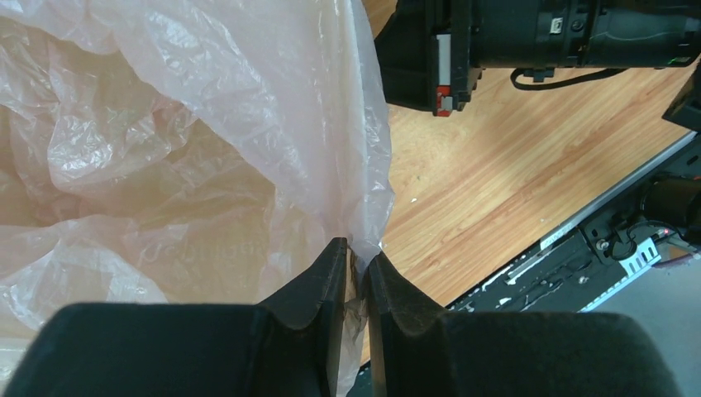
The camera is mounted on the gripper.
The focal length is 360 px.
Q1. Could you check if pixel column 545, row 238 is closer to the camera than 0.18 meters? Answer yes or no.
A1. No.

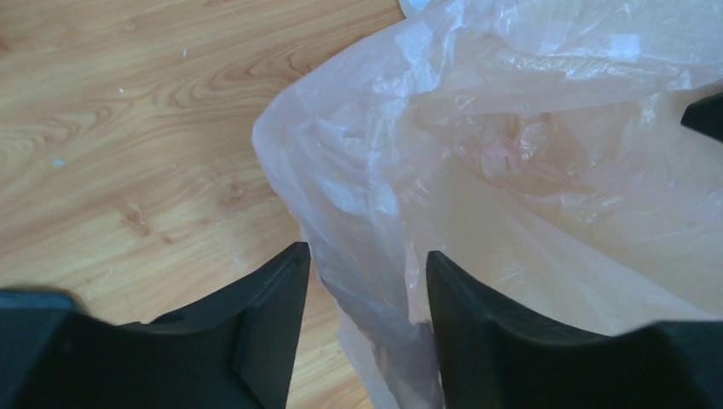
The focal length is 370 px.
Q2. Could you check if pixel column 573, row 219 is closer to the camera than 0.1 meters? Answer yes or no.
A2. No.

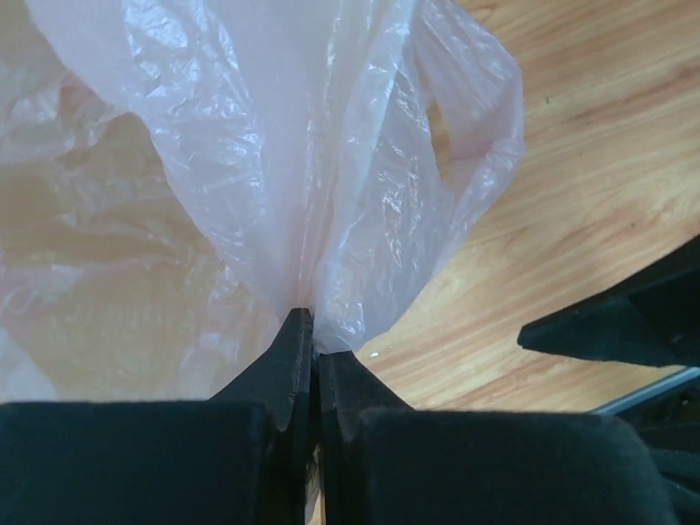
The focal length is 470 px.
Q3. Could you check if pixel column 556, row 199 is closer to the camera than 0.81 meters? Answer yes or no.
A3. Yes.

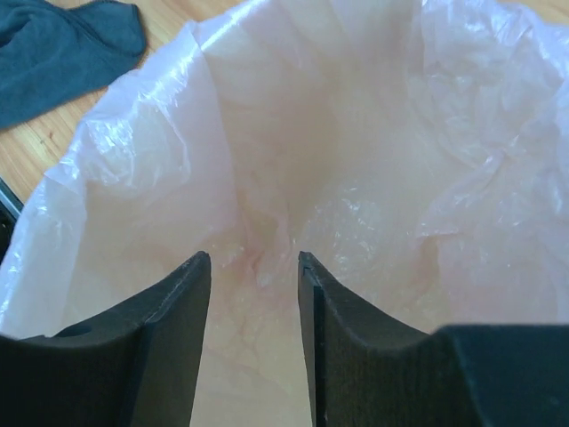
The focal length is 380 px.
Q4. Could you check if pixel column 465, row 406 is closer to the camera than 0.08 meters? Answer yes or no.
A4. Yes.

